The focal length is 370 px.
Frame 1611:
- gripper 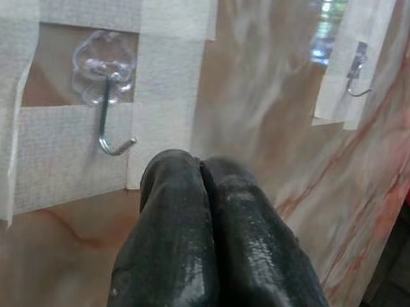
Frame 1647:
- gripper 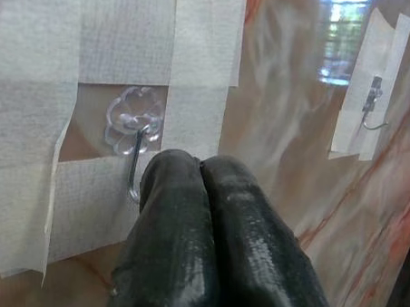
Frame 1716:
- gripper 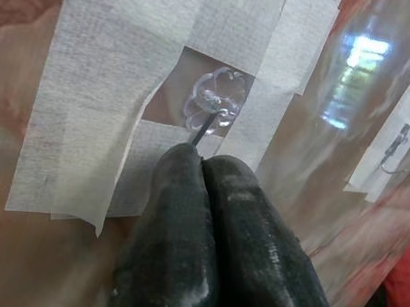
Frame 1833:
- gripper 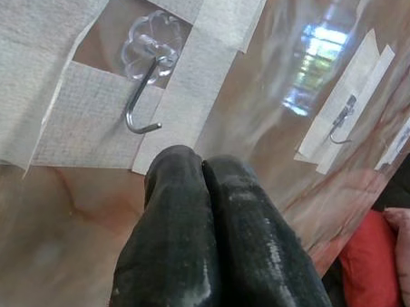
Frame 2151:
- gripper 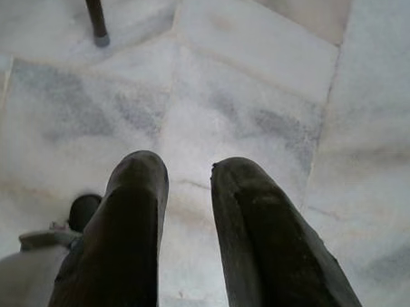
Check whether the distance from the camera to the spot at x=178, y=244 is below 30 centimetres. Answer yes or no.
No
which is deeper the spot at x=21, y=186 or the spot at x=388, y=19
spot at x=388, y=19
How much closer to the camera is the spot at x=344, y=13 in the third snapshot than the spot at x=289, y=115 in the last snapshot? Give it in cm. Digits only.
55.9
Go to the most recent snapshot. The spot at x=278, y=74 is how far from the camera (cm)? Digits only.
69.5
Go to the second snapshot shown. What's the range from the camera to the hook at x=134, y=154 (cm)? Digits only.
11.9
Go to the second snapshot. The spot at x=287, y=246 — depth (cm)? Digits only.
6.4
